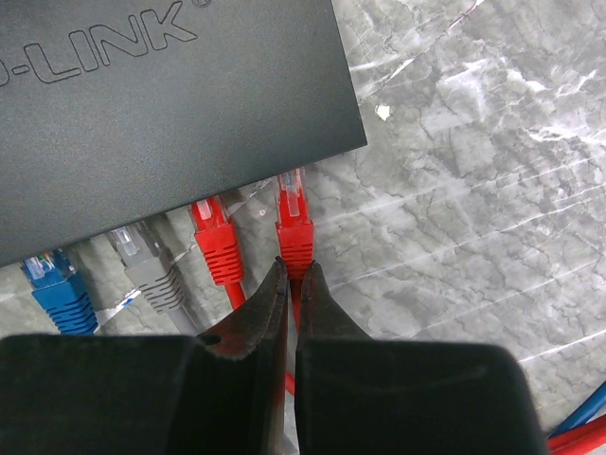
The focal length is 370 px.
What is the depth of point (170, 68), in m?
0.103
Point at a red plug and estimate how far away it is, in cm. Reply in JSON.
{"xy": [215, 229], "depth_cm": 12.9}
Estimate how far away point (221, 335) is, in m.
0.078
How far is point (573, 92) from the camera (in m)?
0.155
